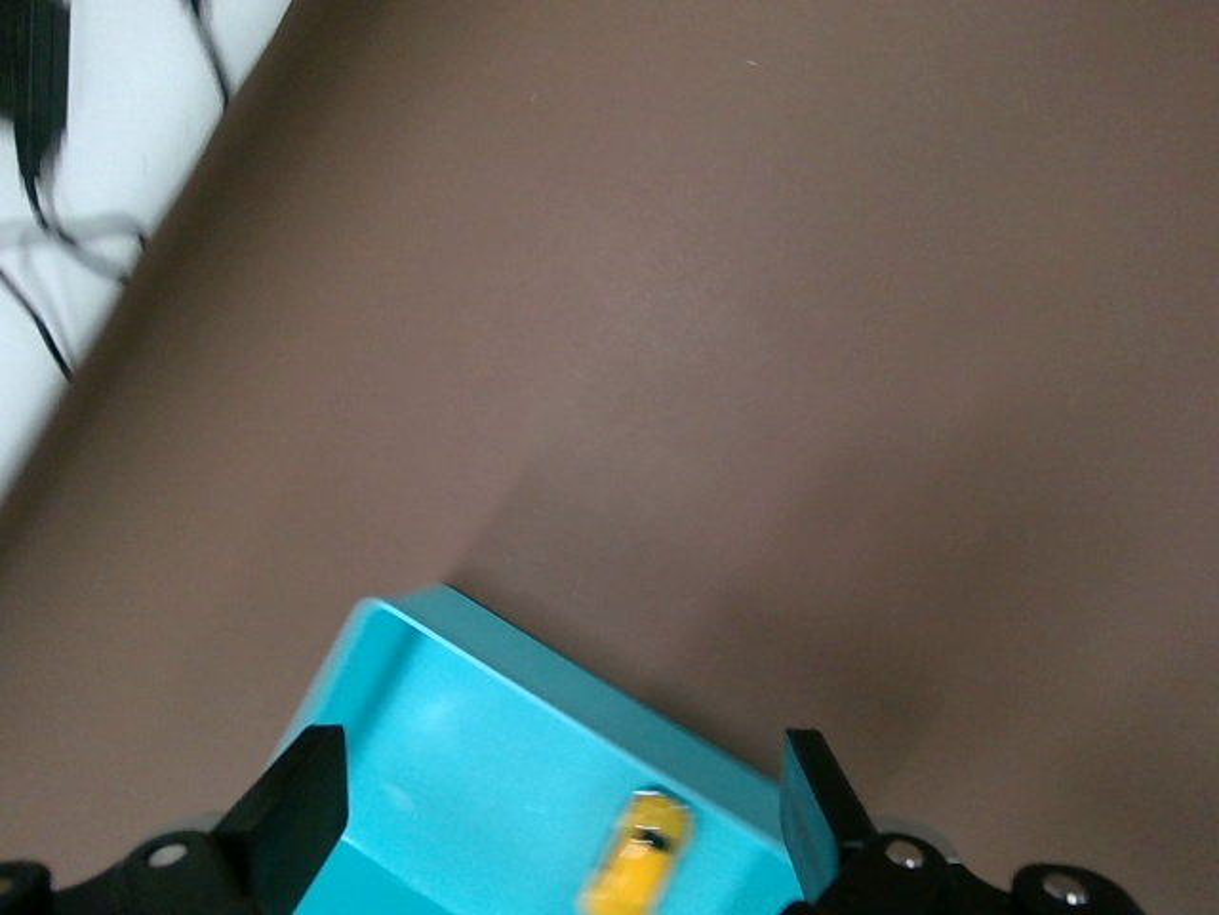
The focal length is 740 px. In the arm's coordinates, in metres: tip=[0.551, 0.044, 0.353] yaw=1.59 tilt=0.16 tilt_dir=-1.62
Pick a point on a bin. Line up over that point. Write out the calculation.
Bin: at (477, 744)
Where the gripper would land: (683, 513)
Gap right in the image ~ -0.154 m
Gap up in the image ~ -0.172 m
Image right, in the arm's axes = (cos(yaw), sin(yaw)) = (cos(1.59), sin(1.59)) = (-0.019, 1.000)
Image up, in the arm's axes = (-sin(yaw), cos(yaw)) = (-1.000, -0.019)
Move = gap right * image right + gap up * image up = -0.154 * (-0.019, 1.000) + (-0.172) * (-1.000, -0.019) = (0.175, -0.151) m
Target = tip + move = (0.551, 0.044) + (0.175, -0.151) = (0.726, -0.107) m
Length of the move = sqrt(0.175**2 + (-0.151)**2) = 0.231 m
Lined up before the move (within 0.02 m)? 0.231 >= 0.02, so no
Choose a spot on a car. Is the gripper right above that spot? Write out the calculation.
Car: at (640, 858)
Where the gripper would land: (683, 513)
Gap right in the image ~ -0.032 m
Gap up in the image ~ -0.243 m
Image right, in the arm's axes = (cos(yaw), sin(yaw)) = (cos(1.59), sin(1.59)) = (-0.019, 1.000)
Image up, in the arm's axes = (-sin(yaw), cos(yaw)) = (-1.000, -0.019)
Move = gap right * image right + gap up * image up = -0.032 * (-0.019, 1.000) + (-0.243) * (-1.000, -0.019) = (0.244, -0.027) m
Target = tip + move = (0.551, 0.044) + (0.244, -0.027) = (0.795, 0.017) m
Length of the move = sqrt(0.244**2 + (-0.027)**2) = 0.245 m
Lined up (within 0.02 m)? 0.245 >= 0.02, so no
